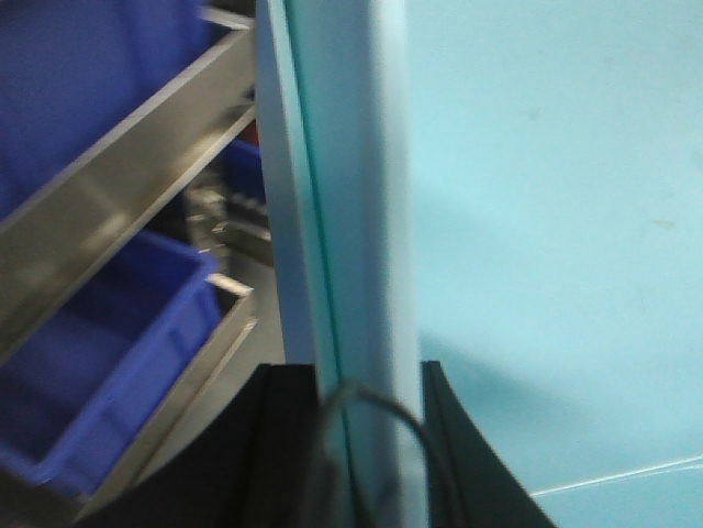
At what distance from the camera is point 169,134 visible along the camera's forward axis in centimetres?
51.1

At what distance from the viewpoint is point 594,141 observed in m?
0.191

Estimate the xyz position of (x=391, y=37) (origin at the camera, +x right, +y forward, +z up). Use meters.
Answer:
(0.007, 0.072, 0.027)

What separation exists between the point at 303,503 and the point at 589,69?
0.169m

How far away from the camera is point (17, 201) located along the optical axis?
407 millimetres

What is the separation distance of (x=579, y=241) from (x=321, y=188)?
0.448ft

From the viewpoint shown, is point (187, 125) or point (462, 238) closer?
point (462, 238)

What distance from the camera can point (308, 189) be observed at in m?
0.100

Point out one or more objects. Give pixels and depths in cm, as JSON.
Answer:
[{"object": "pale blue bin", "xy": [527, 220], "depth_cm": 19.5}]

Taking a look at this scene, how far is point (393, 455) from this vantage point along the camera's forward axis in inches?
3.32

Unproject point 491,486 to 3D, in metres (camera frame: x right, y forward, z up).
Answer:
(0.020, 0.072, -0.032)

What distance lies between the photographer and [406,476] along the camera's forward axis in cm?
8.4

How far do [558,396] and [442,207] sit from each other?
0.088m

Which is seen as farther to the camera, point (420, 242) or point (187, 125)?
point (187, 125)

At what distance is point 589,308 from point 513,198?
5.2cm

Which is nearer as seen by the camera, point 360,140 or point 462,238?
point 360,140

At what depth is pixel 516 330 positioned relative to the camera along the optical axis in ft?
0.675

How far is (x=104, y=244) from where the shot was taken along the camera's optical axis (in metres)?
0.487
